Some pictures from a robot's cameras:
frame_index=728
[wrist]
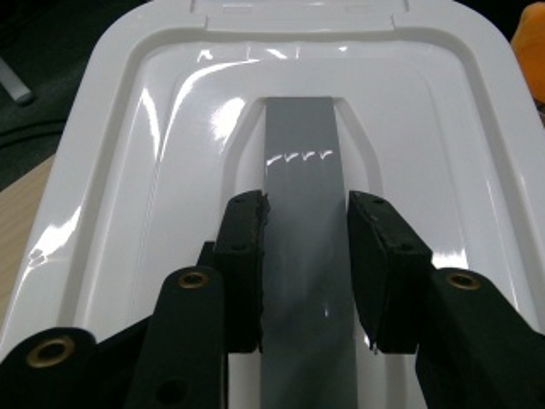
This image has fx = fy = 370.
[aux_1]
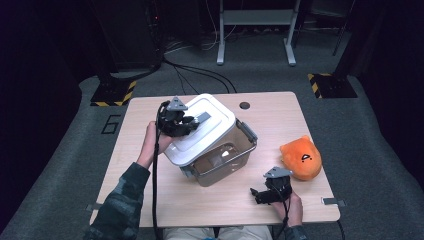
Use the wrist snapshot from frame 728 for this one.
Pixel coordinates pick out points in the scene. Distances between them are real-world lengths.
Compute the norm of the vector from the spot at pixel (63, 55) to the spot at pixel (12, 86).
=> Roughly 0.27 m.
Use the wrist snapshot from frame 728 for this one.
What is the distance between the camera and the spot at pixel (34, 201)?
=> About 0.39 m.
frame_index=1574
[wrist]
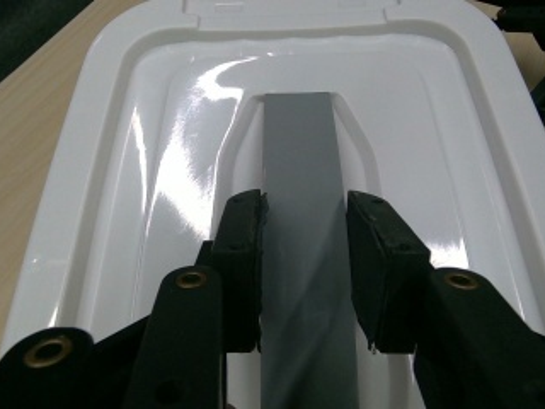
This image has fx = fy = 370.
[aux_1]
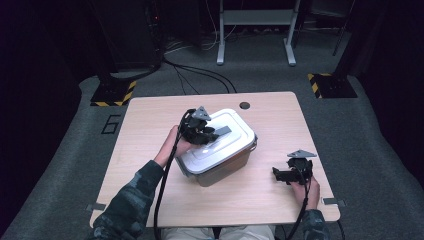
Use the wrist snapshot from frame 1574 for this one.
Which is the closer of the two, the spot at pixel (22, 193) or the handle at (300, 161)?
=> The handle at (300, 161).
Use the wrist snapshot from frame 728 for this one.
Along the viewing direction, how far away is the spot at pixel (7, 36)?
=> Roughly 1.75 m from the viewpoint.
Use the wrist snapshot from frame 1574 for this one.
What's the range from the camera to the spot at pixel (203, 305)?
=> Roughly 0.06 m.
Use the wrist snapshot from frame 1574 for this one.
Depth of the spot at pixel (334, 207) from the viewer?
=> The spot at pixel (334, 207) sits about 0.10 m away.
